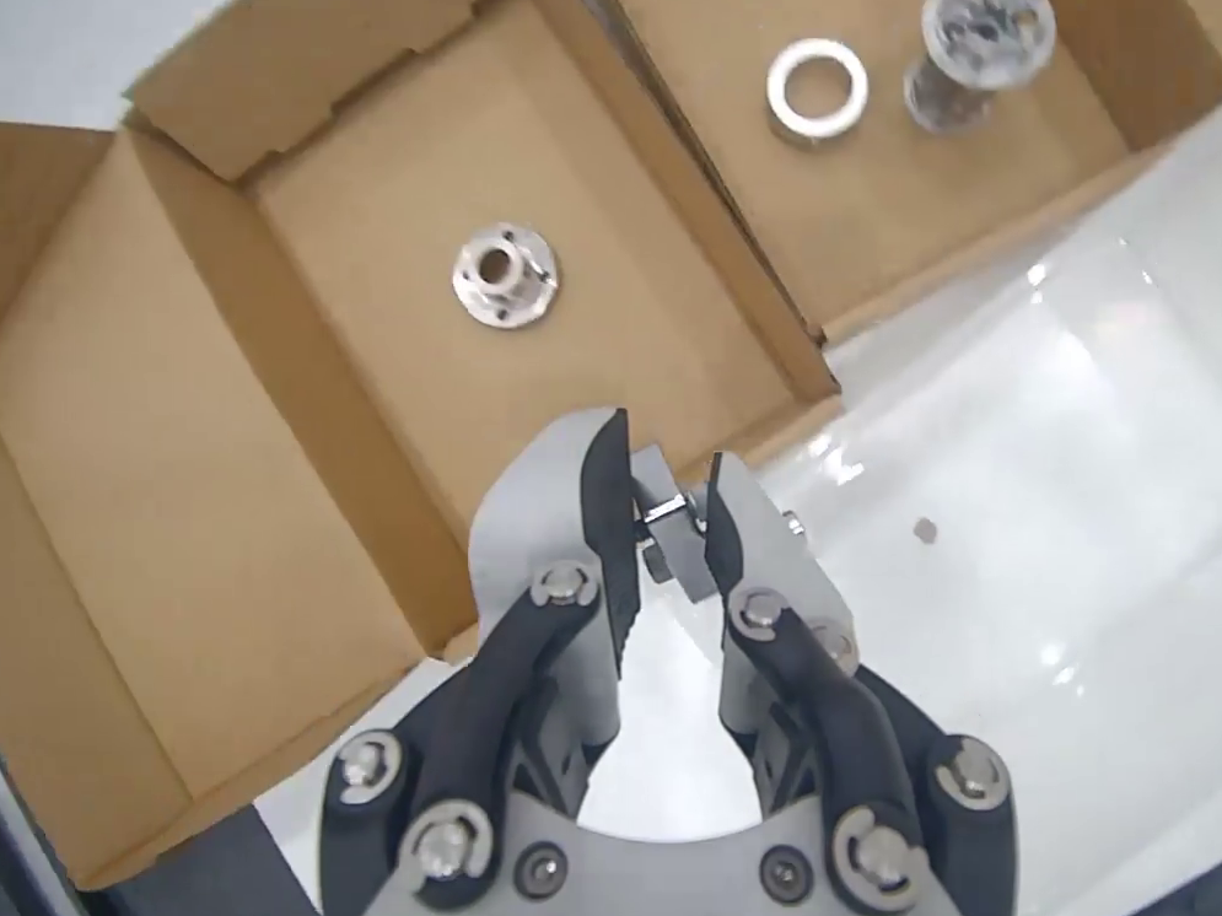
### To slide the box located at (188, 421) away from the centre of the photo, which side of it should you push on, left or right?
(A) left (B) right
(B)

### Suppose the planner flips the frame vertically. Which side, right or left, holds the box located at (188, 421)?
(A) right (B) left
(B)

